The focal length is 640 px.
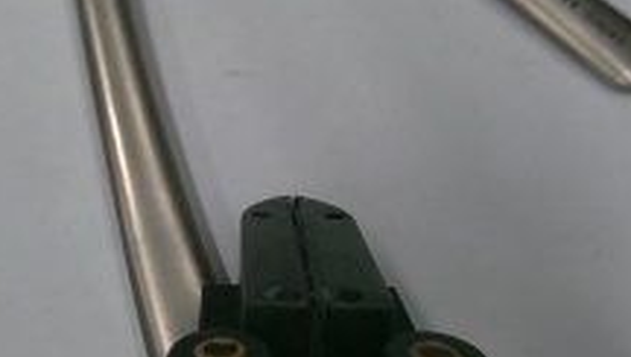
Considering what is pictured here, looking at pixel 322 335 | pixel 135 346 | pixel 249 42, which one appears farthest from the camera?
pixel 249 42

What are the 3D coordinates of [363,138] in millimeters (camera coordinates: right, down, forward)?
(8, -7, 120)

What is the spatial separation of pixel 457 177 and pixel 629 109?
35mm

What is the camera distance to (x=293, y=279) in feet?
0.255

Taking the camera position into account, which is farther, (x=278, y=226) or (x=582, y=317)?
(x=582, y=317)

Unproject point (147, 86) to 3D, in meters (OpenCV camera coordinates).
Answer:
(-0.032, -0.018, 0.119)

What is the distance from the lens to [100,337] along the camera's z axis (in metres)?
0.104

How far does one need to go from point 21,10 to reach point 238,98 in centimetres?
4.8

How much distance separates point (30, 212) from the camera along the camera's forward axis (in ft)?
0.360

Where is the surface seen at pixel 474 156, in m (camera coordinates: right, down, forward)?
(0.028, -0.004, 0.120)

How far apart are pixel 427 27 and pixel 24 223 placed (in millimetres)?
85

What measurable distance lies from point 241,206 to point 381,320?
4.6 centimetres

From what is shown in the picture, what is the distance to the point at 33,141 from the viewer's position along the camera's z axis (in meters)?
0.114

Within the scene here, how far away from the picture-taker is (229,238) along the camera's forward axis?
10.4 centimetres

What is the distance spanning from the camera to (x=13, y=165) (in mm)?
112

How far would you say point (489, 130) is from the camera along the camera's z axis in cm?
12.2

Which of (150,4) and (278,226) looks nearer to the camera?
(278,226)

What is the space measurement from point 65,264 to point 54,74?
0.125ft

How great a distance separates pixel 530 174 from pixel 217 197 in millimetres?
56

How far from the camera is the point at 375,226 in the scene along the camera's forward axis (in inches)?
4.50

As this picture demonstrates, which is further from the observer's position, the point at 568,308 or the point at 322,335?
the point at 568,308

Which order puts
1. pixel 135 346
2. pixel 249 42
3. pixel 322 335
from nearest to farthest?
1. pixel 322 335
2. pixel 135 346
3. pixel 249 42

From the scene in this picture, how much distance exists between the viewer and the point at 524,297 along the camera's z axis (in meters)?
0.113
